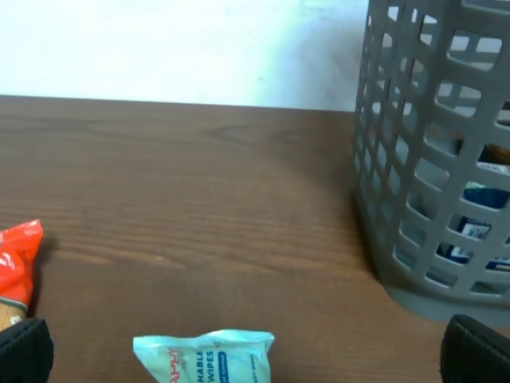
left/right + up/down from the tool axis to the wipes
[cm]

1.0 cm to the left and 9.5 cm down.

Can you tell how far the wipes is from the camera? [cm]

20.0 cm.

